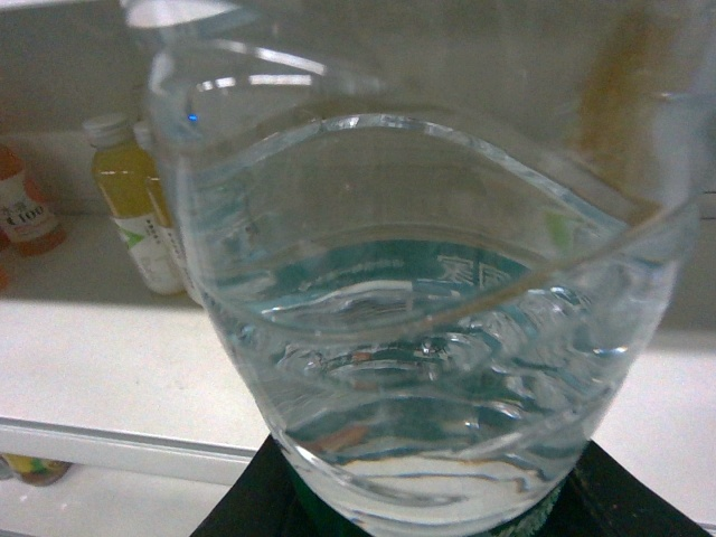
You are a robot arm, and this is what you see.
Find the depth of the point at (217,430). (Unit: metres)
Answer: 0.342 metres
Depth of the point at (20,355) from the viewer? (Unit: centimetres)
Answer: 44.4 centimetres
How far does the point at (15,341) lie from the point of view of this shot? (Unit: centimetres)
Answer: 46.3 centimetres
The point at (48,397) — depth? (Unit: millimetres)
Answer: 391 millimetres
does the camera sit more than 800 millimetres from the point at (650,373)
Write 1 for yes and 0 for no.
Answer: 0
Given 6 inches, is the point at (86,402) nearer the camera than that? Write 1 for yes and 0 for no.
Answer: 0
